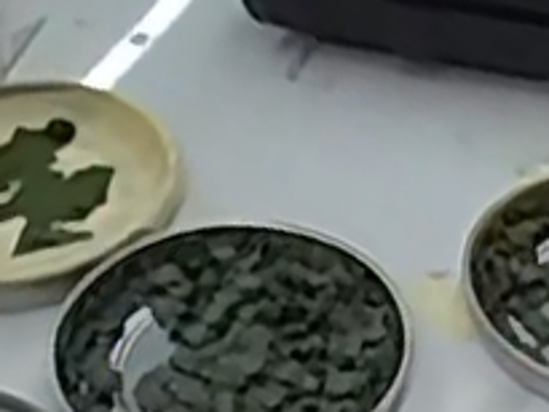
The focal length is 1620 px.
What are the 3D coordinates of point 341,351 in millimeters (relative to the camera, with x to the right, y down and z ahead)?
(15, 33, 369)

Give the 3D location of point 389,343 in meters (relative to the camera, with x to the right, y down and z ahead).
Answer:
(0.026, 0.031, 0.366)

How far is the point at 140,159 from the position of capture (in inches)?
16.91

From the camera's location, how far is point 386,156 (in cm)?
45.0

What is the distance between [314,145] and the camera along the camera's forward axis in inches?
18.10

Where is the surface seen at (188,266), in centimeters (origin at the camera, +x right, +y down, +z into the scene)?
(-2.0, 1.4, 39.4)

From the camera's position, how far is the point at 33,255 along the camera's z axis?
40.5cm

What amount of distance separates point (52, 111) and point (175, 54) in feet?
0.149

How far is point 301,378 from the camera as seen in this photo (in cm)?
36.8

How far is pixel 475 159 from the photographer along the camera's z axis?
0.435 metres

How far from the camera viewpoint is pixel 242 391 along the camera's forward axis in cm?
36.5

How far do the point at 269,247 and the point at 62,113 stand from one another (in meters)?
0.082

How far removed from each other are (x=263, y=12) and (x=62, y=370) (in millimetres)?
140

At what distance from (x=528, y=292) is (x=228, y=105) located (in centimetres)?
12.2

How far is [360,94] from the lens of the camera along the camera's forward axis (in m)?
0.457

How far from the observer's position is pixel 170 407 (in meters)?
0.366
